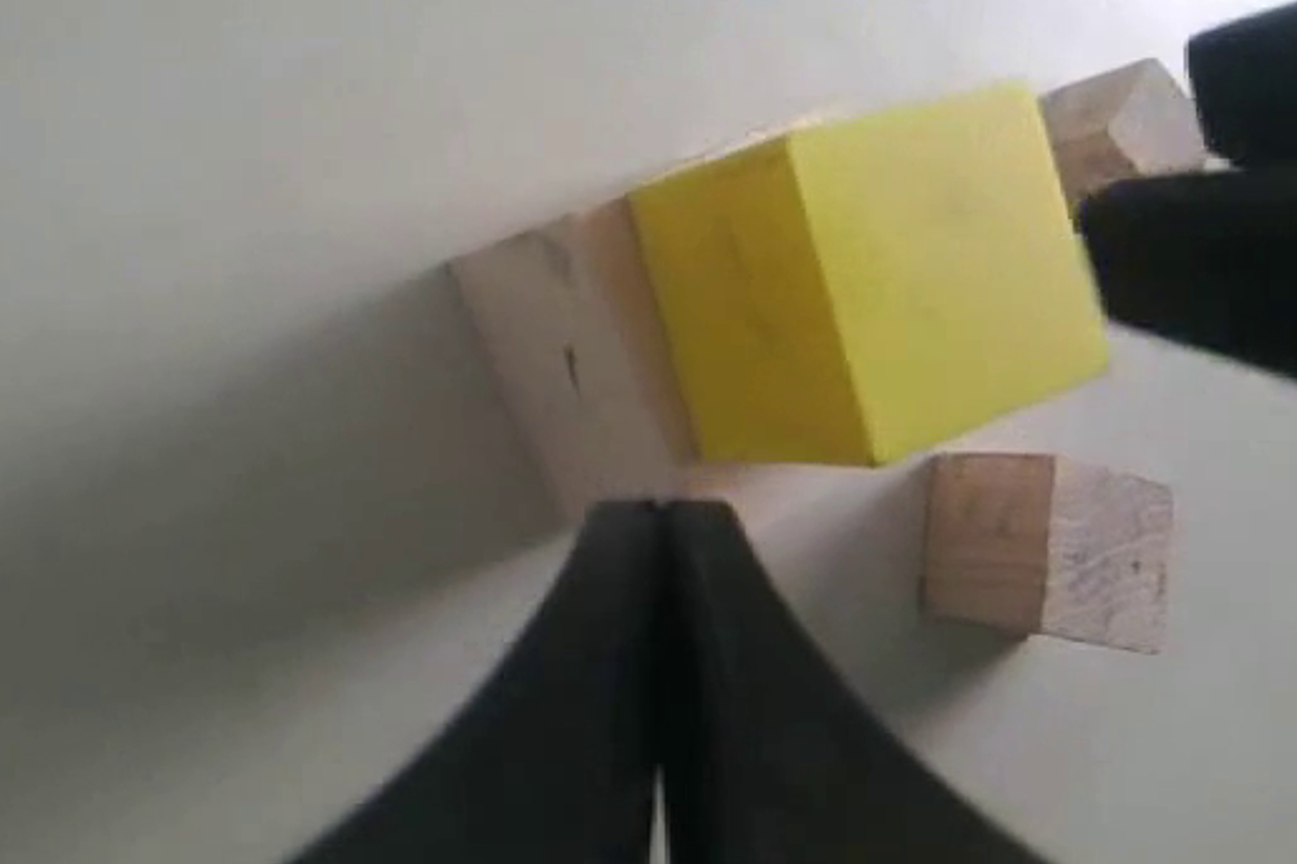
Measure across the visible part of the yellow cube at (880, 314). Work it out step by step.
Real span ≈ 5.9 cm
Endpoints: (828, 123), (918, 448)
Span in pixels = √((918 - 828)² + (448 - 123)²) = 337 px
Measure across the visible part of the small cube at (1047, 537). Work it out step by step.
Real span ≈ 4.8 cm
Endpoints: (1034, 633), (1059, 459)
Span in pixels = √((1059 - 1034)² + (633 - 459)²) = 176 px
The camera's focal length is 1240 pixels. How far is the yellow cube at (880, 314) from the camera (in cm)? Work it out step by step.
Depth = focal length · real span / span in pixels = 1240 · 5.9 / 337 = 21.7 cm
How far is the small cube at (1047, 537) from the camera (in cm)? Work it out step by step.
Depth = focal length · real span / span in pixels = 1240 · 4.8 / 176 = 33.8 cm
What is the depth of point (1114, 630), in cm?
35.3
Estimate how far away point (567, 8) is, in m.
0.353
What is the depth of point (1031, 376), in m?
0.230
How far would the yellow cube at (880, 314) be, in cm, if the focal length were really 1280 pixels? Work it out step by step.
Depth = focal length · real span / span in pixels = 1280 · 5.9 / 337 = 22.4 cm
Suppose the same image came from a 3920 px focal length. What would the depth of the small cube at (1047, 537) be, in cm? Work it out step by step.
Depth = focal length · real span / span in pixels = 3920 · 4.8 / 176 = 106.9 cm
